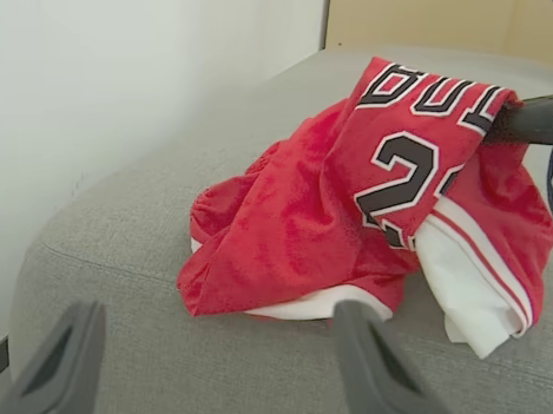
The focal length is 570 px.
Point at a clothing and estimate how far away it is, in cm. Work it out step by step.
Pixel: (375, 199)
Opposite edges: (231, 179), (551, 224)
Span in the image = √((551 - 231)² + (224 - 179)²) = 323 px
Physical span ≈ 21.8 cm
Depth = focal length × physical span / span in the image = 570 × 21.8 / 323 = 38.5 cm
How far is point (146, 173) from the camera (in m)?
0.572
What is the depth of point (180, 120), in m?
1.201
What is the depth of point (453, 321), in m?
0.355
